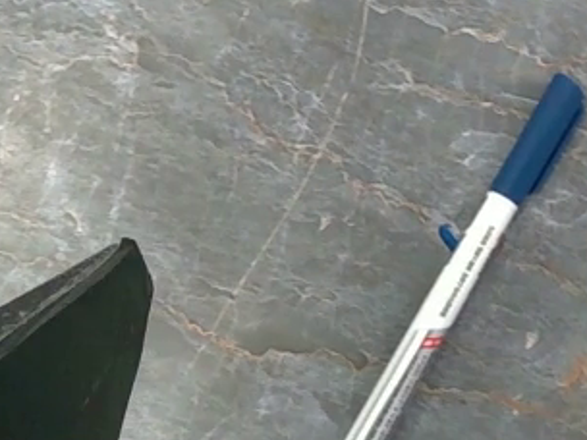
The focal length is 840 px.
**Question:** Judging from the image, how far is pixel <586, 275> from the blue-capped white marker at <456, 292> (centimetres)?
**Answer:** It comes to 4.4 centimeters.

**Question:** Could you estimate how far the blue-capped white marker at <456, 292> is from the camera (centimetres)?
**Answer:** Close to 24.3 centimeters.

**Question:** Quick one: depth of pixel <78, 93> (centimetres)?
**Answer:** It's about 25.7 centimeters away.

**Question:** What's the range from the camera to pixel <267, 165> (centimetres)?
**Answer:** I'd estimate 25.5 centimeters.

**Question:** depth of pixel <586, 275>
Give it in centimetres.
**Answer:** Around 25.2 centimeters.

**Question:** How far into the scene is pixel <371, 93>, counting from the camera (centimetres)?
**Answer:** Close to 25.5 centimeters.

